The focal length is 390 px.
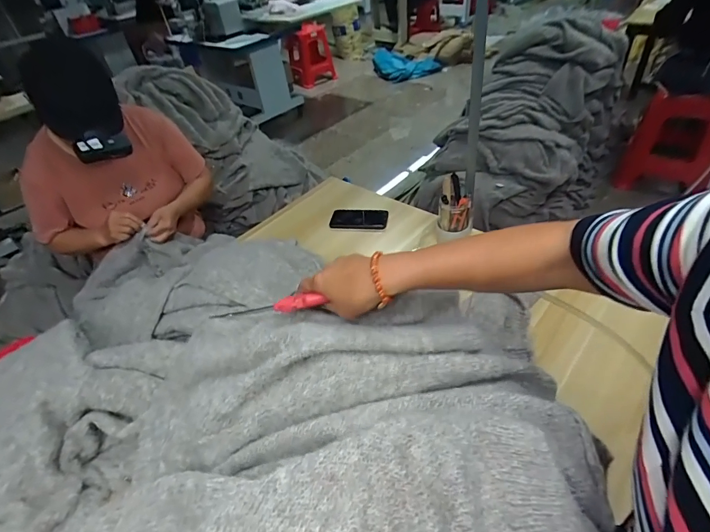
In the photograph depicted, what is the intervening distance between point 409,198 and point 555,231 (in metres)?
1.784

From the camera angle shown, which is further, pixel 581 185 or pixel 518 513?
pixel 581 185

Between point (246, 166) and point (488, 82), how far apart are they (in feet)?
4.298

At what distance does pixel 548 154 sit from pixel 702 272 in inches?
68.64

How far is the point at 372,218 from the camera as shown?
3.512ft

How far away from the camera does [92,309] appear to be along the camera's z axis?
3.365 ft

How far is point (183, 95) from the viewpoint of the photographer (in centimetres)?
140.9

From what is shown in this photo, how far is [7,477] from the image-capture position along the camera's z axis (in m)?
0.567

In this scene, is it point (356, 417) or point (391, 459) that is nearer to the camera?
point (391, 459)

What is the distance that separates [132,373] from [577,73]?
7.505 feet

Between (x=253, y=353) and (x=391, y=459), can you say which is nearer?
(x=391, y=459)

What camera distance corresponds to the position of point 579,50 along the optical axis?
199.4 cm

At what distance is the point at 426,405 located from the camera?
40.6 cm

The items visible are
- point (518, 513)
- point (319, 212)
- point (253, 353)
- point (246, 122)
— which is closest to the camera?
point (518, 513)

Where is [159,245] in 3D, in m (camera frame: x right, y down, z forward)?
(-0.509, -0.053, 1.022)

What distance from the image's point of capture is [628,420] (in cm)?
61.9

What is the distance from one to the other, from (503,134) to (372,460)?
181.0cm

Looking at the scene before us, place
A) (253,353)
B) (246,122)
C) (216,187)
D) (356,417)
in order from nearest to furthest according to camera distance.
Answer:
(356,417) < (253,353) < (216,187) < (246,122)

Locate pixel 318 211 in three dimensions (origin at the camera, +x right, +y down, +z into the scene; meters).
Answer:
(-0.106, -0.160, 1.143)

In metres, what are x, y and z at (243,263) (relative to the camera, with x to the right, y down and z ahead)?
(-0.219, -0.005, 0.767)

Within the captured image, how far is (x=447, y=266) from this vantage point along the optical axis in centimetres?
42.1

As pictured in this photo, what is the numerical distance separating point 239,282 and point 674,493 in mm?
642

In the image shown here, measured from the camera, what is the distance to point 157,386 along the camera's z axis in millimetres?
654
